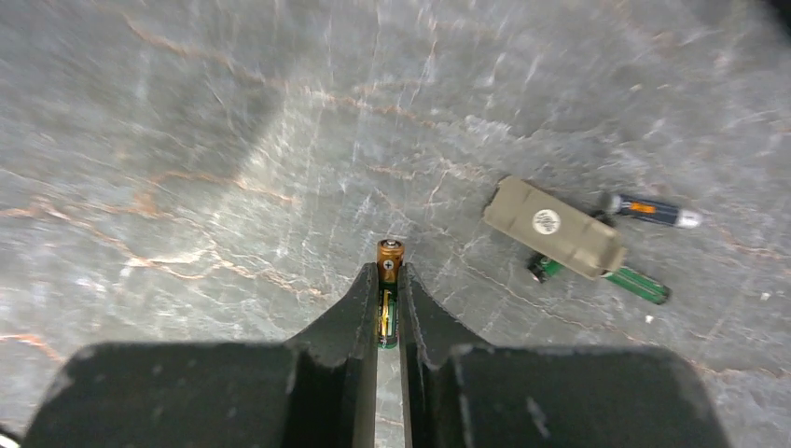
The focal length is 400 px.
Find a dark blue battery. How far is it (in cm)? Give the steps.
Pixel: (649, 210)
Edges: (600, 200), (701, 222)
Span in the image = sqrt((701 - 600)^2 + (222 - 200)^2) = 103 px
True span: about 4.4 cm
Depth = focal length * true span / span in the image = 400 * 4.4 / 103 = 17.1 cm
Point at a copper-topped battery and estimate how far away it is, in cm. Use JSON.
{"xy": [388, 247], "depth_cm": 14.9}
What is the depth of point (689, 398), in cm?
3.1
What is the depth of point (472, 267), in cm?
19.0
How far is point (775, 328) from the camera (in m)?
0.198
